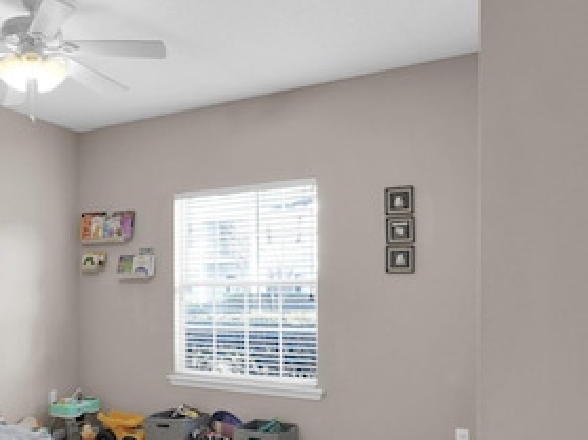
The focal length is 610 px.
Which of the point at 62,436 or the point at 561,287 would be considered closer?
the point at 561,287

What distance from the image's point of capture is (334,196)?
443cm

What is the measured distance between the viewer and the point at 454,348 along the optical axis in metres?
4.05

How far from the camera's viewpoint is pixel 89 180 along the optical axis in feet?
17.2

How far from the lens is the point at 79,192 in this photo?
5.26m

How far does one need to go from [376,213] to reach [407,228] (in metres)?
0.23

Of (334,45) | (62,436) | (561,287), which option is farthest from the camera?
(62,436)

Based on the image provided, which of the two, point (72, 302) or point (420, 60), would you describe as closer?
point (420, 60)

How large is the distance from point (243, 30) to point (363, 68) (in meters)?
1.03

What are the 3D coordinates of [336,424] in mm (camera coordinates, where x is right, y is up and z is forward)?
(272, -1414, 4253)

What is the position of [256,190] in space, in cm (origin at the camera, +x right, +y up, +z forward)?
(-31, 21, 469)

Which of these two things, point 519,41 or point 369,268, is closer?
point 519,41

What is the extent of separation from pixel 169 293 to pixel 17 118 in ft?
6.08

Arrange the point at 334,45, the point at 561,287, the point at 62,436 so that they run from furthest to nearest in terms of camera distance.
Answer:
the point at 62,436, the point at 334,45, the point at 561,287

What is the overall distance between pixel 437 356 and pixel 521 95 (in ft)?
6.62

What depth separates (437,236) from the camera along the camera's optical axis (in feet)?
13.7

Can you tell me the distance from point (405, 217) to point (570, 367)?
1.93m

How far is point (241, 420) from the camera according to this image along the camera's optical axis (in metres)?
4.49

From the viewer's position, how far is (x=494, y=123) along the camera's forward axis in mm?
2569

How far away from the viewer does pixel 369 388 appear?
4.21 meters

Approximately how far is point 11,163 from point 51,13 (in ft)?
7.20

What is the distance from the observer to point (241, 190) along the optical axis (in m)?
4.72

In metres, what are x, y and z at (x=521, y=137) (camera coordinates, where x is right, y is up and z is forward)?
(0.78, 0.28, 2.53)
